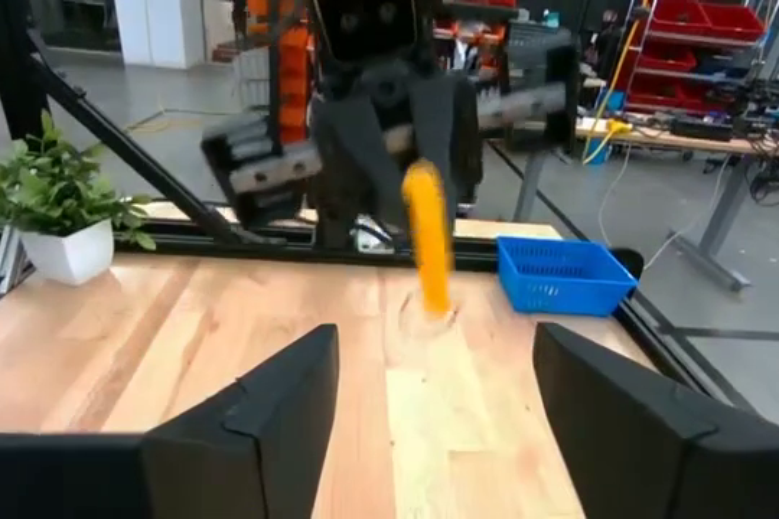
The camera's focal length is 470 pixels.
### The orange-yellow spring keychain relative to the end effector axis, up/down, as seen from the wrist camera, in centimetres? Just the number. Positive means up.
2.1

